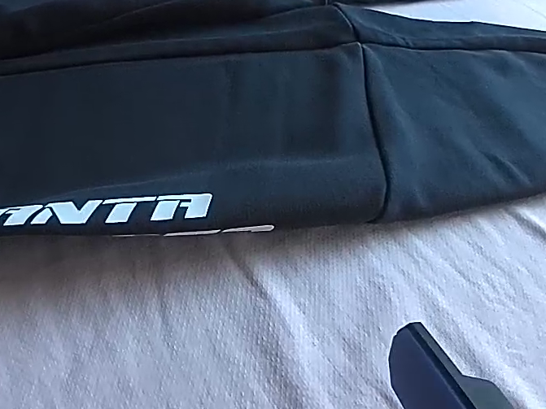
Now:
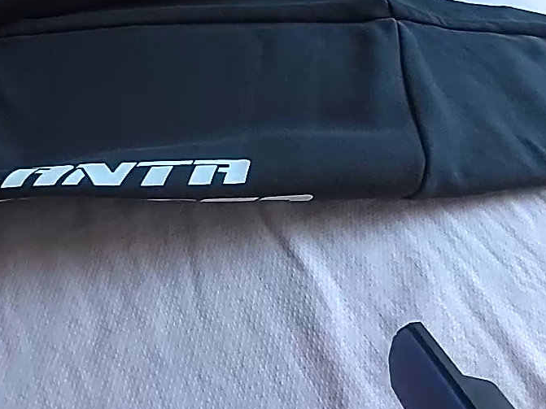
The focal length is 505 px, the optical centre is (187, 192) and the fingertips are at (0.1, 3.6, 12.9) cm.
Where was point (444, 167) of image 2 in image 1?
[407, 189]
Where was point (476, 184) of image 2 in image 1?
[440, 204]
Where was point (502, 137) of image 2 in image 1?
[467, 154]
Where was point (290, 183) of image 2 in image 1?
[252, 214]
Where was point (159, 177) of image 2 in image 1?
[123, 214]
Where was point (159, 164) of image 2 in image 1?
[124, 201]
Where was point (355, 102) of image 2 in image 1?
[320, 130]
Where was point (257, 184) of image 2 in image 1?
[219, 216]
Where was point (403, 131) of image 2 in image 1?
[365, 156]
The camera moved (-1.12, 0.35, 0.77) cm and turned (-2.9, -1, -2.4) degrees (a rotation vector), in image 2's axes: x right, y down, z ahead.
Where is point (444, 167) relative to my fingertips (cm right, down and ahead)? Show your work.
Match in image 1: (407, 189)
Lens distortion: too large to triangulate
Depth by eye ≈ 21.2 cm
Right of the camera ≈ 11.9 cm
Down from the camera ≈ -1.2 cm
Offset = (right, down, depth) − fingertips = (11.9, -1.2, 21.2) − (0.1, 3.6, 12.9) = (11.8, -4.8, 8.3) cm
If I closed now, would that point be between the fingertips? no
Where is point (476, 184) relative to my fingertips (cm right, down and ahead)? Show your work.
Match in image 1: (440, 204)
Lens distortion: too large to triangulate
Depth by eye ≈ 21.1 cm
Right of the camera ≈ 13.6 cm
Down from the camera ≈ -0.4 cm
Offset = (right, down, depth) − fingertips = (13.6, -0.4, 21.1) − (0.1, 3.6, 12.9) = (13.5, -4.0, 8.2) cm
If I closed now, would that point be between the fingertips? no
